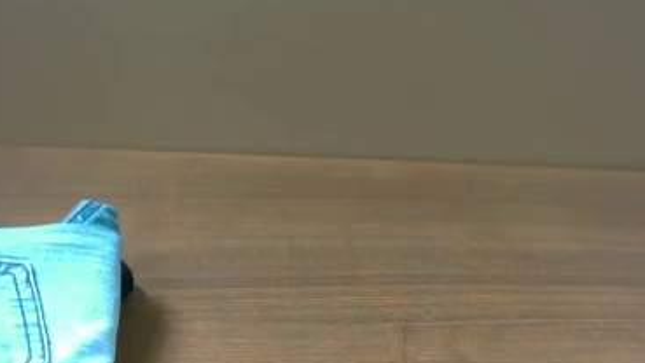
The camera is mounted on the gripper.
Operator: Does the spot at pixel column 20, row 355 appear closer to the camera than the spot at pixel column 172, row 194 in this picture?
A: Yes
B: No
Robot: A
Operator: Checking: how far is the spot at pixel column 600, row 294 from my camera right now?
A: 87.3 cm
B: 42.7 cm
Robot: B
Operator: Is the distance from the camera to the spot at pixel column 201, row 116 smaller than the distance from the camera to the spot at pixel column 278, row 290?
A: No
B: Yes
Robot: A
